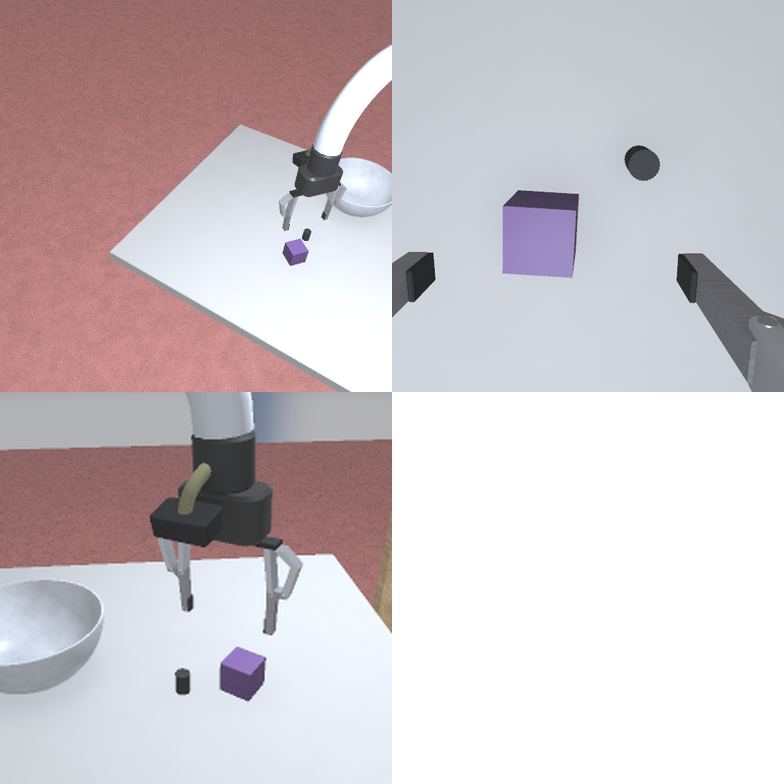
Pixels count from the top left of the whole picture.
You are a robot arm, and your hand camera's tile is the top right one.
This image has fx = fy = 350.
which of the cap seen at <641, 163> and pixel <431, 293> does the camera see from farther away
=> The farther one is pixel <431, 293>.
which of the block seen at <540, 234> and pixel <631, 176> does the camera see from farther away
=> The farther one is pixel <631, 176>.
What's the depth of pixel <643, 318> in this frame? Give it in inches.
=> It's 10.3 in away.
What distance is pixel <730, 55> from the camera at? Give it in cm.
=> The camera is 21.9 cm from pixel <730, 55>.
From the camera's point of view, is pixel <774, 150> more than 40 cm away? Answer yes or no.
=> no
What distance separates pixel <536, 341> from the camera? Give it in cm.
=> The depth is 26.8 cm.
